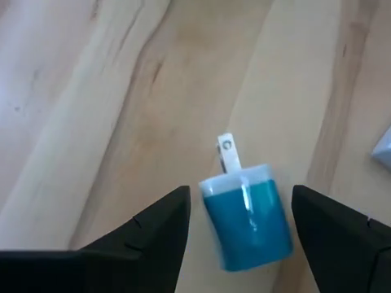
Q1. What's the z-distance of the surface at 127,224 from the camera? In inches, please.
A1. about 2.8 inches

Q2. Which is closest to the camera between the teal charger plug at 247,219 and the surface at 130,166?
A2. the teal charger plug at 247,219

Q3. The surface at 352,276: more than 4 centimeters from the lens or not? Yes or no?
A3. yes

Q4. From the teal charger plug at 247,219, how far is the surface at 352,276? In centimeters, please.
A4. about 3.7 centimeters

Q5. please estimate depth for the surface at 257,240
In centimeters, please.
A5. about 9.1 centimeters

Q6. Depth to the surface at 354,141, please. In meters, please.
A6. about 0.119 meters

